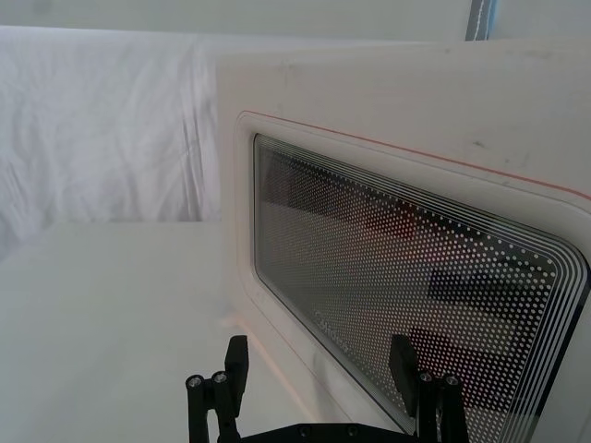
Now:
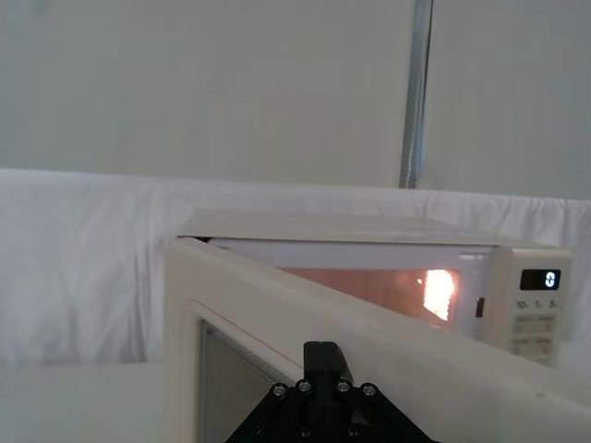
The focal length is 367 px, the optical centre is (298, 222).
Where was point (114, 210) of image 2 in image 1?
[159, 71]
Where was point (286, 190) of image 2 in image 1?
[337, 46]
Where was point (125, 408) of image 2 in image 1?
[187, 253]
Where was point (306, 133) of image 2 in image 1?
out of view
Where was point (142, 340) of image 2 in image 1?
[197, 204]
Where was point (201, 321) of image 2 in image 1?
[254, 136]
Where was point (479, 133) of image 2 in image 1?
out of view
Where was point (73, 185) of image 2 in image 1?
[115, 43]
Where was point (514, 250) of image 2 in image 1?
out of view
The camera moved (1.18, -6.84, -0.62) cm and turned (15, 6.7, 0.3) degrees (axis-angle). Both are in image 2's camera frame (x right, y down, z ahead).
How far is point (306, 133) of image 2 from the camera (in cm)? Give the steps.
Match in image 1: out of view, so can't triangulate
Depth by eye ≈ 93.6 cm
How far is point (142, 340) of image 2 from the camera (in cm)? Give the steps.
Match in image 1: (197, 204)
Lens distortion: small
Without the rotation = (197, 204) rotated by (-15, -6.7, -0.3) degrees = (146, 303)
Parallax in y = 303 - 340 = -37 px
Pixels from centre = 303 - 222 = 81 px
Depth = (focal length × move down - pixels from centre × move ahead) / parallax = (367 × (-6.84) - 81 × (-0.62)) / (-37) = (-2510.28 - (-50.22)) / (-37) = -2460.06 / (-37) = 66.5 cm
